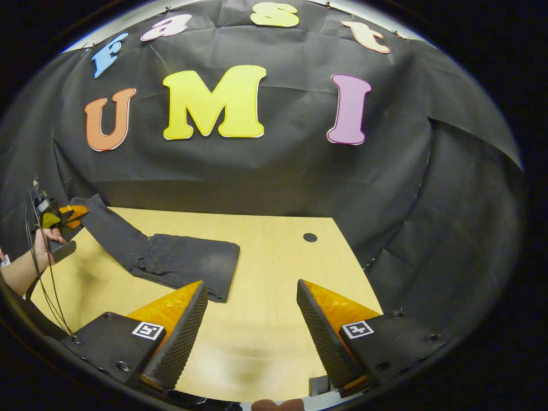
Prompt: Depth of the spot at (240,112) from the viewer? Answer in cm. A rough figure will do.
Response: 52 centimeters.

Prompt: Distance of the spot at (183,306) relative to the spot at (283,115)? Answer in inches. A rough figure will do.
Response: 24 inches.

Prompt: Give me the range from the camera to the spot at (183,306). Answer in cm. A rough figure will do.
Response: 9 centimeters.

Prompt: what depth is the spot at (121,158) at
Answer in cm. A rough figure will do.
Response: 57 centimeters.

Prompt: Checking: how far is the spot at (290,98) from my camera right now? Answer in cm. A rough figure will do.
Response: 51 centimeters.

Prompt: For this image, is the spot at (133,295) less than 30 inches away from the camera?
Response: Yes.

